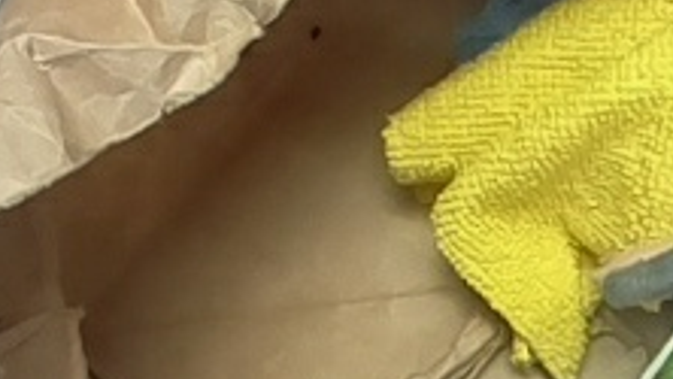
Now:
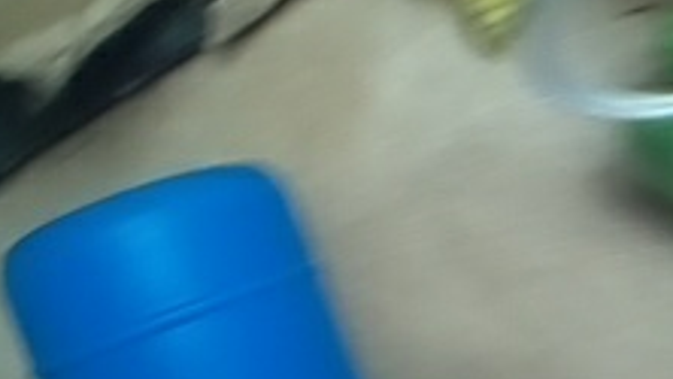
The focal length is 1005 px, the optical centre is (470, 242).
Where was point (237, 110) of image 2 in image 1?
out of view
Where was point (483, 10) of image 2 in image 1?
[561, 377]
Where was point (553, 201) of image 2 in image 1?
out of view
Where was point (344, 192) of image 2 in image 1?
out of view
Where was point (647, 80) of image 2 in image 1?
out of view
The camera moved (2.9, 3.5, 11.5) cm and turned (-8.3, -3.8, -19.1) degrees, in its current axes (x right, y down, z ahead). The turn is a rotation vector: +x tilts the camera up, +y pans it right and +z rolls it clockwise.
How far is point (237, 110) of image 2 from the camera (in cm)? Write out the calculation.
In image 1: out of view, so can't triangulate
Depth by eye ≈ 13.0 cm
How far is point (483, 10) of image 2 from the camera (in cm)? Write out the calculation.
In image 1: (561, 377)
Lens distortion: small
Without the rotation = (561, 377) rotated by (8.3, 3.8, 19.1) degrees = (601, 267)
Disparity in y = 267 − 10 = 257 px
Pixels from centre = 267 − 242 = 25 px
Depth = (focal length × move down − pixels from centre × move ahead) ÷ disparity = (1005 × 3.5 − 25 × 11.5) ÷ 257 = (3517.5 − 287.5) ÷ 257 = 3230 ÷ 257 = 12.6 cm
